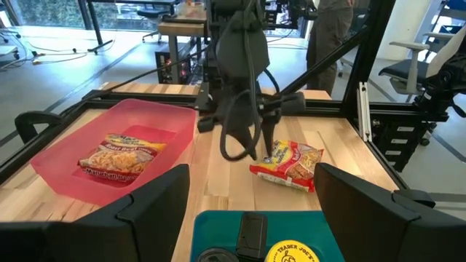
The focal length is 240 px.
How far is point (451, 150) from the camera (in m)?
1.958
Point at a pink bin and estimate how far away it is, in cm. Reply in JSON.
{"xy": [151, 121], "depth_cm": 57.4}
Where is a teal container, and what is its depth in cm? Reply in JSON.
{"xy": [300, 225], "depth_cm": 31.5}
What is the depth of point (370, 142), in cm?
55.8
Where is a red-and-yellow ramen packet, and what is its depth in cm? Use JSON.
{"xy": [287, 168], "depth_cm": 41.7}
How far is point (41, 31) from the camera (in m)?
4.164
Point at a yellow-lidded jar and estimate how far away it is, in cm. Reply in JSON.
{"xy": [288, 251], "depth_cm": 21.5}
